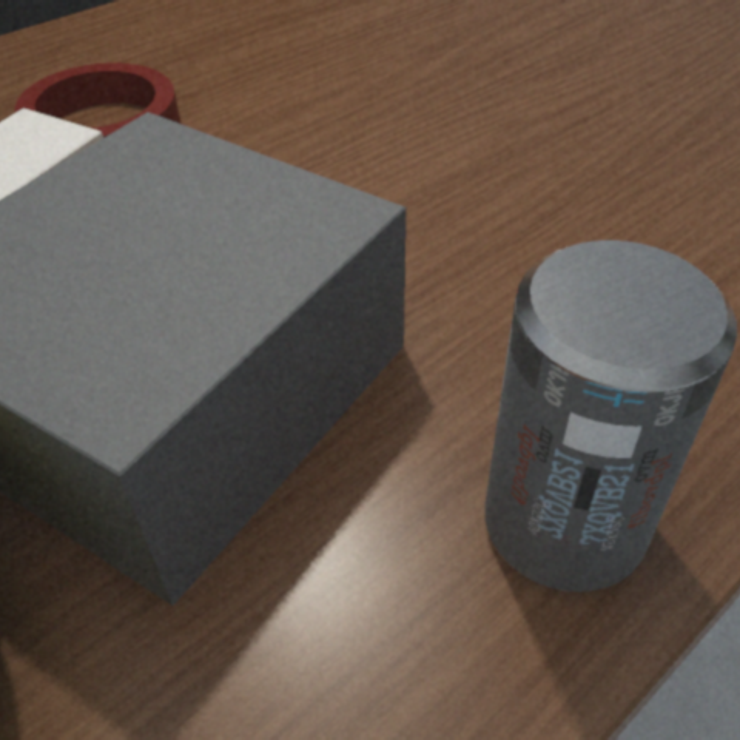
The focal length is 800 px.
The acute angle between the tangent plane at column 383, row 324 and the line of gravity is 0 degrees.
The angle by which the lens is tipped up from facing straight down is 44 degrees.
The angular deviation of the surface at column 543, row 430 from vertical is 0 degrees.
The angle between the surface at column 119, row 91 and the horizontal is 90 degrees.
